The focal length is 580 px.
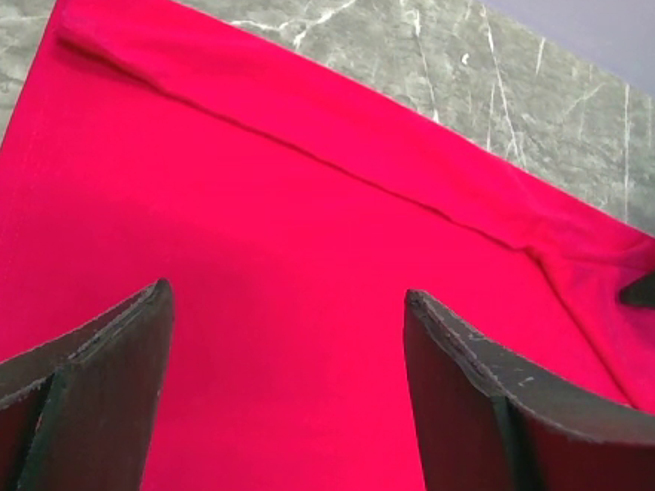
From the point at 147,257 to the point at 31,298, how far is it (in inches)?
2.61

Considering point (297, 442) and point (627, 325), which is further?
point (627, 325)

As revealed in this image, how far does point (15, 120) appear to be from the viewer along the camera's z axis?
0.32 metres

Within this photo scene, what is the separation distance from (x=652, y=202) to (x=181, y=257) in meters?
0.56

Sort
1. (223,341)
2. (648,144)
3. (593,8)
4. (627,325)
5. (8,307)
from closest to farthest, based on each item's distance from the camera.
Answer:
(8,307)
(223,341)
(627,325)
(593,8)
(648,144)

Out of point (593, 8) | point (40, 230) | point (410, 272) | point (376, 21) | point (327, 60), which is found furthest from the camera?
point (593, 8)

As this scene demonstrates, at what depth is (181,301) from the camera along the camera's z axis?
0.34 m

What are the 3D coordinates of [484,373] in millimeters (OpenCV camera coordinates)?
(24, 20, 92)

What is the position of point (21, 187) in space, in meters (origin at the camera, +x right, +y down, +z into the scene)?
(-0.169, -0.032, 0.313)

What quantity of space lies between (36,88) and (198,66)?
105 mm

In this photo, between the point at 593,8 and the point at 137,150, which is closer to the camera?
the point at 137,150

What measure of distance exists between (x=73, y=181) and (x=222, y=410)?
0.16 m

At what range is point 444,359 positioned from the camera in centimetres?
10.6

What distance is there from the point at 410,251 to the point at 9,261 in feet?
0.89

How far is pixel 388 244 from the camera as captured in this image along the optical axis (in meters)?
0.44

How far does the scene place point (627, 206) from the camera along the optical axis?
63.1cm

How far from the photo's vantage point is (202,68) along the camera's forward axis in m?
0.39

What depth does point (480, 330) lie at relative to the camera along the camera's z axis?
18.06 inches

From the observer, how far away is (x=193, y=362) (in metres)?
0.33

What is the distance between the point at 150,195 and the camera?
0.35 m

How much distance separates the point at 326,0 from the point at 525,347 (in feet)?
1.10

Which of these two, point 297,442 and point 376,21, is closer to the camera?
point 297,442

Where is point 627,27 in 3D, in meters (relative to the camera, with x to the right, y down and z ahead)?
(0.333, -0.243, 0.644)
